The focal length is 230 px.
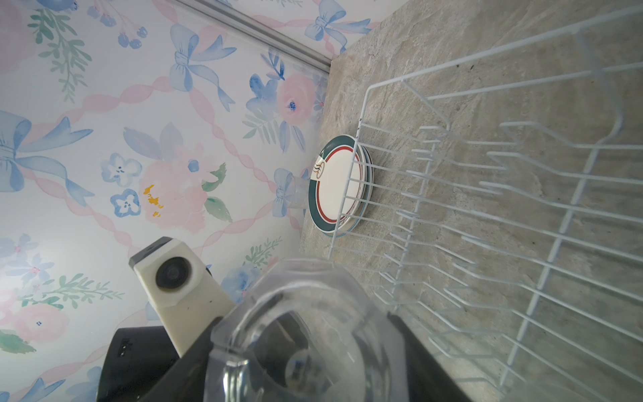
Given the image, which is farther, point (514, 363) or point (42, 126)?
point (42, 126)

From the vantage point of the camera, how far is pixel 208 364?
0.242 feet

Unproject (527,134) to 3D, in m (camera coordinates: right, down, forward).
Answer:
(0.246, -0.068, 0.247)

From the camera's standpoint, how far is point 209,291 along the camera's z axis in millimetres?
176

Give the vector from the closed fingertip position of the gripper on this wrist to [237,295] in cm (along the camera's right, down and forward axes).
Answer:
(-20.0, 21.6, 58.9)

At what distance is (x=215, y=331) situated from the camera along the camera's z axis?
8.4 cm

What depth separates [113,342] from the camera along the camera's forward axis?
0.20 metres

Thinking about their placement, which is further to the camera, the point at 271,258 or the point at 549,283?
the point at 271,258

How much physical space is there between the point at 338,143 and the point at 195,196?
390 mm

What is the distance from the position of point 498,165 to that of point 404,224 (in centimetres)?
14.7

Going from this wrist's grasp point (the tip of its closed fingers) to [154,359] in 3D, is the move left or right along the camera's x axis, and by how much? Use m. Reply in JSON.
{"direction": "left", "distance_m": 0.128}

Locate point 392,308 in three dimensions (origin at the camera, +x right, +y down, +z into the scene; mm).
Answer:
(146, 166, 371)

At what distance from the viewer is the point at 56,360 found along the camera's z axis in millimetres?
513

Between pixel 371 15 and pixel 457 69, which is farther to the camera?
pixel 371 15

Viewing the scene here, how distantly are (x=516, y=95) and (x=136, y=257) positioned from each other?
0.40 m

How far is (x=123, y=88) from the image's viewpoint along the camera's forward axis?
512 millimetres

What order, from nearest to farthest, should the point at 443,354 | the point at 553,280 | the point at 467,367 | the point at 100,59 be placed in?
1. the point at 553,280
2. the point at 467,367
3. the point at 443,354
4. the point at 100,59

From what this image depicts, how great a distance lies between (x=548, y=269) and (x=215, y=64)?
71.9 cm

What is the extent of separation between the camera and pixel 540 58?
248 millimetres

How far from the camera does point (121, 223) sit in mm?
529

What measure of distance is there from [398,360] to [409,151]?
368 mm

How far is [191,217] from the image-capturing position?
59.6cm

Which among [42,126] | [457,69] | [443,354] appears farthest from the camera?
[42,126]

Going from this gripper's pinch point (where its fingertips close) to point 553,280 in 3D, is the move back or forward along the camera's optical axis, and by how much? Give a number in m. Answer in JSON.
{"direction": "forward", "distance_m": 0.121}

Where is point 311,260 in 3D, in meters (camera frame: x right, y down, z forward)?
(0.003, 0.023, 0.094)

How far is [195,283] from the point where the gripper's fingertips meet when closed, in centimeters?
10.5

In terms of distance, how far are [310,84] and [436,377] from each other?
2.491 ft
